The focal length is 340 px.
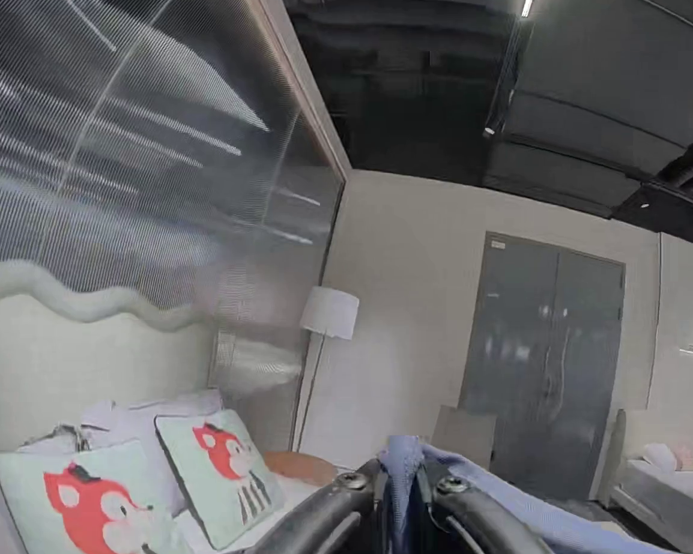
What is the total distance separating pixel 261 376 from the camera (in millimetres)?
2126

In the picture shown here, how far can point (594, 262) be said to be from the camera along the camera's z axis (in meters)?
2.618

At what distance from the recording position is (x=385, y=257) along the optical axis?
3060 millimetres

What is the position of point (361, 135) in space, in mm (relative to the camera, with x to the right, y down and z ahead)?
(119, -1491, 3440)

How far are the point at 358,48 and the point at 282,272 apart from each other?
222.2 centimetres

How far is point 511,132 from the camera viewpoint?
7.107 ft

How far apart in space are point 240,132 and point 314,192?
1126 mm

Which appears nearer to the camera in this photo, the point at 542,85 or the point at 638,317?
the point at 542,85

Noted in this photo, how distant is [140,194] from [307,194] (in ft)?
5.168

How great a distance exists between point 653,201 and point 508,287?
6.688ft

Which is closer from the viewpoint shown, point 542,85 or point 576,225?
point 542,85

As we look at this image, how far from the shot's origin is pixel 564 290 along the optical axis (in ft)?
8.648

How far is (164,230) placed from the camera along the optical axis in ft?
4.029

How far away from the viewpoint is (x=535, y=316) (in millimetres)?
2651

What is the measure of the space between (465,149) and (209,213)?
102.98 inches

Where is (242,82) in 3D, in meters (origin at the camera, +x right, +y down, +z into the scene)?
(-0.547, -0.971, 1.517)

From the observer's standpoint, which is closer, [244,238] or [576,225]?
[244,238]

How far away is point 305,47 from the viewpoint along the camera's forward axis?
113.63 inches

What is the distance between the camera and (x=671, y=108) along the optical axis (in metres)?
1.225

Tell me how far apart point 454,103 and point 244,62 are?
244.1 cm

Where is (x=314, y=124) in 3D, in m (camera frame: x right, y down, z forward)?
(-0.267, -1.128, 2.400)
